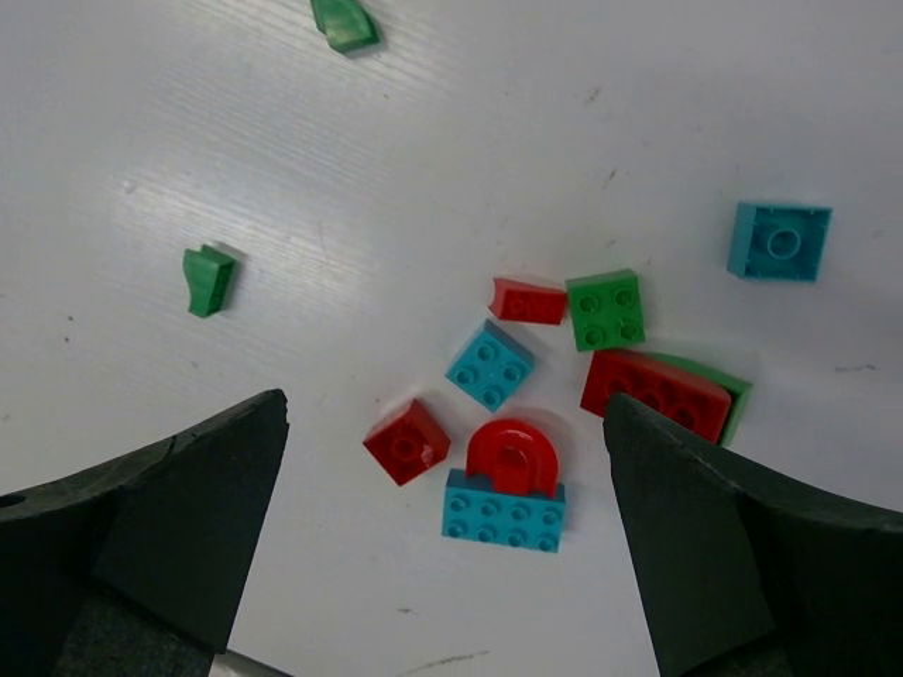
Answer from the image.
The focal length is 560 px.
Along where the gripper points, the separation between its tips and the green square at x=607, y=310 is 3.5 inches.
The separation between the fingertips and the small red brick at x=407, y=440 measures 5.7 inches.
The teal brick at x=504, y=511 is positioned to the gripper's right.
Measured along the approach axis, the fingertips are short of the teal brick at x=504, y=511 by 1.3 inches.
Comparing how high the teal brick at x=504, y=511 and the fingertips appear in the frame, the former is lower.
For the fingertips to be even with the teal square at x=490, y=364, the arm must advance 3.1 inches.
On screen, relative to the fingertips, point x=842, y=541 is lower.
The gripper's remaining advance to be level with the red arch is 2.2 inches.
